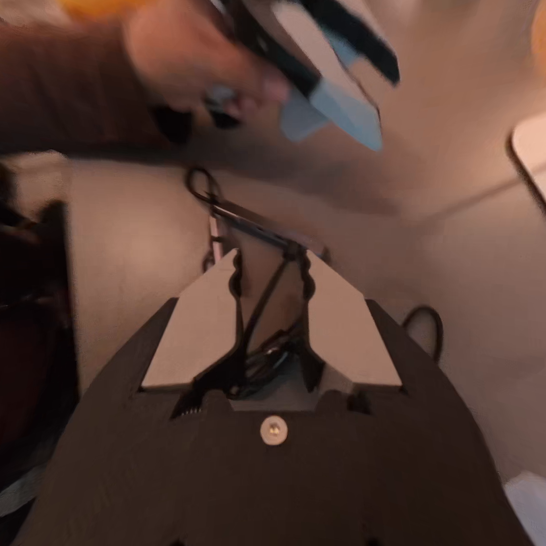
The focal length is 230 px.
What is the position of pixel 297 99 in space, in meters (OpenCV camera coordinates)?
(0.017, -0.119, 0.156)

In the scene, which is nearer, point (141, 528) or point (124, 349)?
point (141, 528)

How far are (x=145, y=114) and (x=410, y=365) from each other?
10.10 inches

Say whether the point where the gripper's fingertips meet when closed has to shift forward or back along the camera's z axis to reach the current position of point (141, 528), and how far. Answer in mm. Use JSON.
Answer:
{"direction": "back", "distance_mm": 115}

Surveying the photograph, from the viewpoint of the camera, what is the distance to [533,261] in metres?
0.210

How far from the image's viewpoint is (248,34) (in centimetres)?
11.9

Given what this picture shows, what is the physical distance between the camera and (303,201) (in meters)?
0.226

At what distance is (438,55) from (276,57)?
0.263 metres

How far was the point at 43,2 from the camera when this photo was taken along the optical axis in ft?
0.949

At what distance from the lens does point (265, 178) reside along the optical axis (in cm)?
23.1

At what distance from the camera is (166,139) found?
0.223 m

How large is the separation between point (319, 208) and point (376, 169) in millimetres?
73

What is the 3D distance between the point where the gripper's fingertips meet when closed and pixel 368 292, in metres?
0.108

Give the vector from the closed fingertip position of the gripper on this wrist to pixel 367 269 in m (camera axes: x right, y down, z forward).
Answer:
(0.088, 0.011, 0.059)

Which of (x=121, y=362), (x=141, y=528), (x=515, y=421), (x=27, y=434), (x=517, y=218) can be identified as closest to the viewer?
(x=141, y=528)

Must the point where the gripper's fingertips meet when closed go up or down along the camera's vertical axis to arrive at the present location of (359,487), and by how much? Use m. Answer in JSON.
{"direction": "down", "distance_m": 0.054}

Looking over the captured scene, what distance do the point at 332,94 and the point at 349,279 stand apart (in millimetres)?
138

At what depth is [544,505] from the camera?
170mm

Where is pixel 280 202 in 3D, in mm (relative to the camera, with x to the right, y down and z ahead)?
(7, -70, 226)

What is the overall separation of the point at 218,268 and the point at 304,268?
0.046m

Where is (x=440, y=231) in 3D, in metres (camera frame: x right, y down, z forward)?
(0.159, -0.040, 0.217)

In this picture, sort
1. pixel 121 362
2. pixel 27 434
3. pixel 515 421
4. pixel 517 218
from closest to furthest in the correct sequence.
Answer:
pixel 121 362 < pixel 515 421 < pixel 517 218 < pixel 27 434

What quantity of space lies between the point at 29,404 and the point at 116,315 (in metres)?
0.212

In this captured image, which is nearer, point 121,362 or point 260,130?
point 121,362

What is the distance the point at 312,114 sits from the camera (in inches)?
6.26

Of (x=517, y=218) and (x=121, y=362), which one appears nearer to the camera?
(x=121, y=362)

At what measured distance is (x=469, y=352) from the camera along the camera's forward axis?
0.642 ft
